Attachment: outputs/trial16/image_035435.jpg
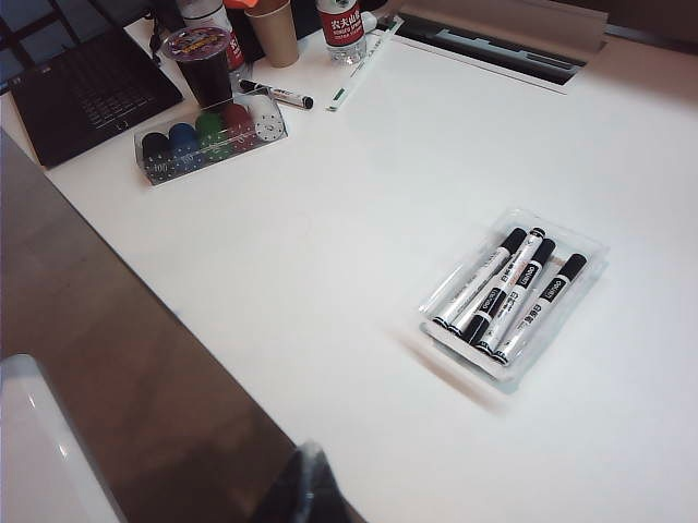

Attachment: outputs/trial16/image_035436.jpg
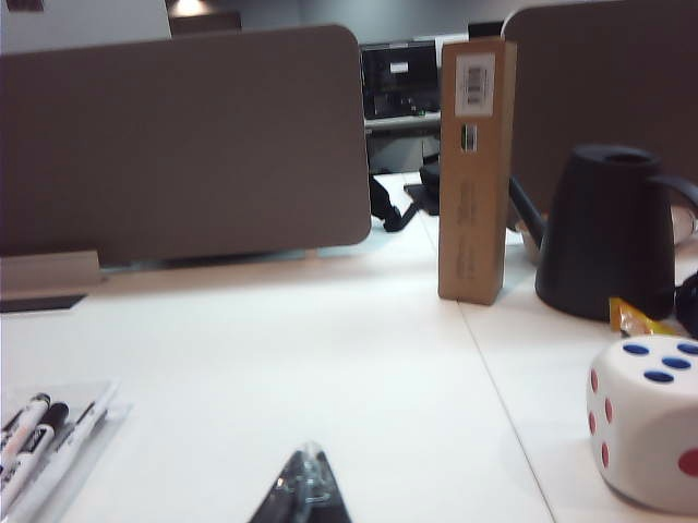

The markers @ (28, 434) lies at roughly 39.0 cm from the camera.
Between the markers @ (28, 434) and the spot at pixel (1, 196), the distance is 50.9 cm.
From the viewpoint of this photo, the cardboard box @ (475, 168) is 54.8 cm away.
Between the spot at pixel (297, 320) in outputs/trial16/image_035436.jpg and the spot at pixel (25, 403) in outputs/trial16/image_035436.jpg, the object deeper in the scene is the spot at pixel (297, 320) in outputs/trial16/image_035436.jpg.
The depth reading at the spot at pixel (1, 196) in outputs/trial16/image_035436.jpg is 74.9 cm.
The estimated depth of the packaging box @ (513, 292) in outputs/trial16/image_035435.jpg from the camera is 46.2 cm.
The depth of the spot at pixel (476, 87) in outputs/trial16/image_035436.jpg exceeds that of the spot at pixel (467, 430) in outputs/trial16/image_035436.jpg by 13.4 cm.
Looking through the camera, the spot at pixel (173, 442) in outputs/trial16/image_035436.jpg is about 39.7 cm away.
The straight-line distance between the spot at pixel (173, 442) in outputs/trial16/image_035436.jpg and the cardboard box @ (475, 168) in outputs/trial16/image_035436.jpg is 40.0 cm.
